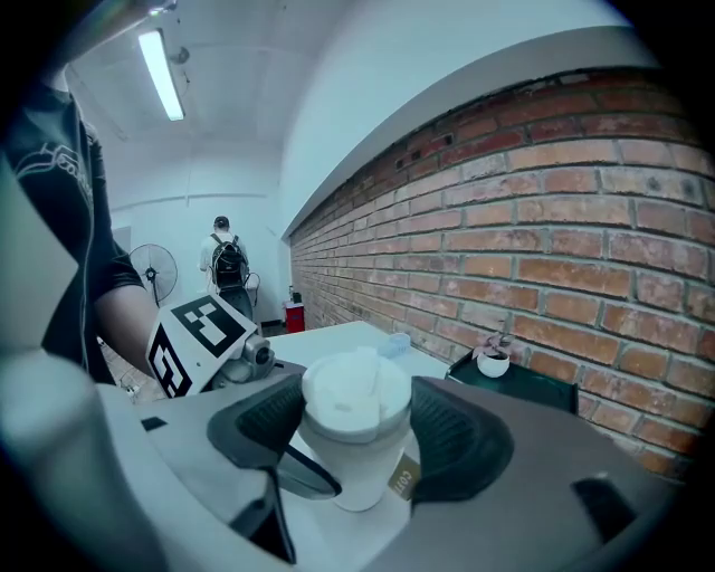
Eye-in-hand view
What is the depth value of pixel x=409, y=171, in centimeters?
46.4 cm
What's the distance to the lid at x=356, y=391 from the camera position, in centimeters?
8.8 cm
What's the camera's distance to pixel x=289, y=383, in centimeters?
8.1 cm
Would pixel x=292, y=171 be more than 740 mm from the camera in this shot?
yes
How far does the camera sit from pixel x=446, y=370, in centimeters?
39.0 cm
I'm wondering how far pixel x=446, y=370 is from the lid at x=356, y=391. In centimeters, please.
41.2 cm
